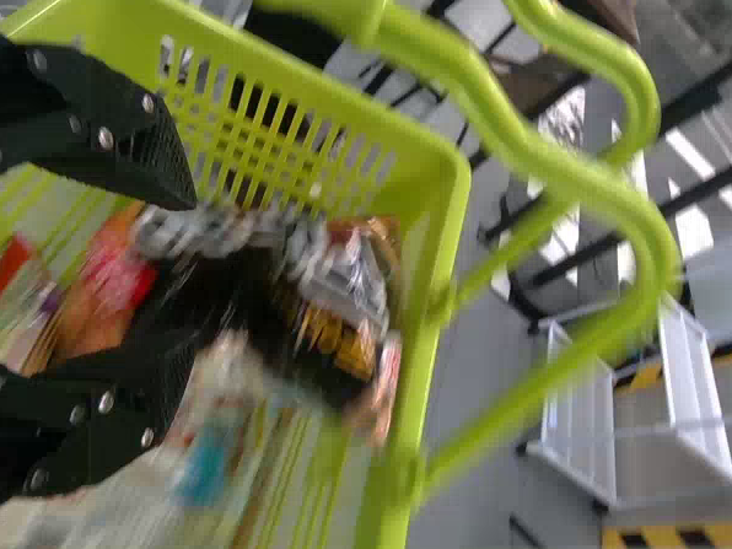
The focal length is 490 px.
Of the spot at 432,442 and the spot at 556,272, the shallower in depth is the spot at 432,442.
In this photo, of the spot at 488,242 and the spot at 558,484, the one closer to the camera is the spot at 558,484.
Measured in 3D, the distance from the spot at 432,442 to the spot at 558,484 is 0.51 metres.
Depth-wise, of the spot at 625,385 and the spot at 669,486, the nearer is the spot at 669,486.
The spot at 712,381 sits 1.51 metres from the camera.
